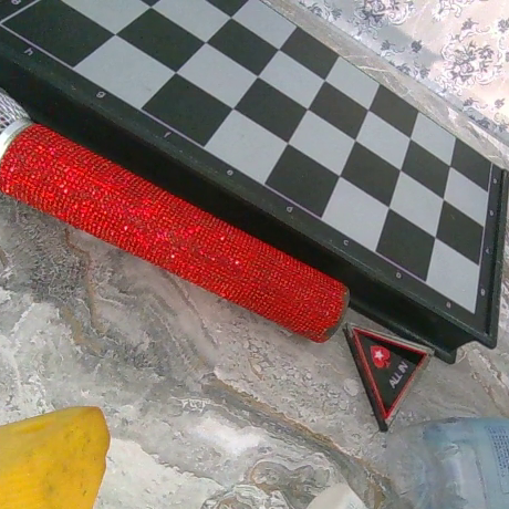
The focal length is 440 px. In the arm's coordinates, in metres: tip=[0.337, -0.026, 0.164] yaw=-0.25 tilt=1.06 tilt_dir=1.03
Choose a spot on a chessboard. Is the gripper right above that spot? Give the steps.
Chessboard: pixel (289, 144)
Spot straight below the gripper: (182, 481)
Error right in the image ≈ 0.026 m
Error up in the image ≈ 0.191 m
Image right, in the arm's axes = (cos(yaw), sin(yaw)) = (cos(-0.25), sin(-0.25)) = (0.969, -0.247)
Image up, in the arm's axes = (-sin(yaw), cos(yaw)) = (0.247, 0.969)
Move = error right × image right + error up × image up = 0.026 × (0.969, -0.247) + 0.191 × (0.247, 0.969) = (0.072, 0.179) m
Goal = tip + move = (0.337, -0.026) + (0.072, 0.179) = (0.409, 0.153) m
Length of the move = √(0.072² + 0.179²) = 0.193 m
Lined up (within 0.02 m)? 0.193 ≥ 0.02, so no
